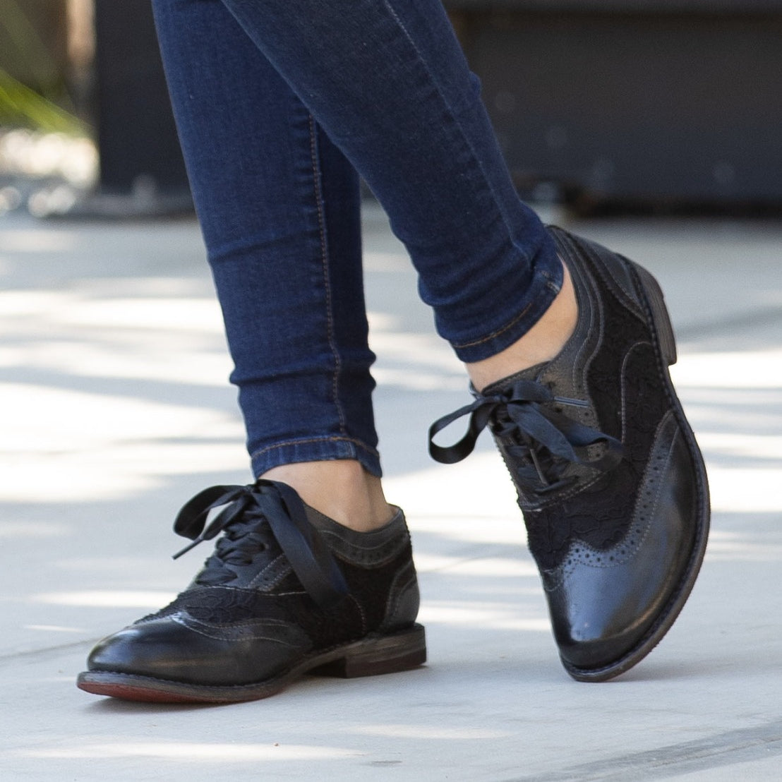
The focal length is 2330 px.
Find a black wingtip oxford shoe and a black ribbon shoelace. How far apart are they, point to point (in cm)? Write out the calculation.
Black wingtip oxford shoe: at (602, 468), depth ≈ 137.8 cm
Black ribbon shoelace: at (528, 433), depth ≈ 136.0 cm
Offset in the image plane ≈ 5.0 cm
Depth offset = 137.8 − 136.0 = 1.8 cm
Distance = √(offset in the image plane² + depth offset²) = √(5.0² + 1.8²) = 5.3 cm
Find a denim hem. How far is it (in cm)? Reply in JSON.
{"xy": [316, 454], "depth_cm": 141.1}
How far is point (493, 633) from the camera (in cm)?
148.2
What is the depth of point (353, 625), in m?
1.424
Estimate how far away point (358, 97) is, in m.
1.302
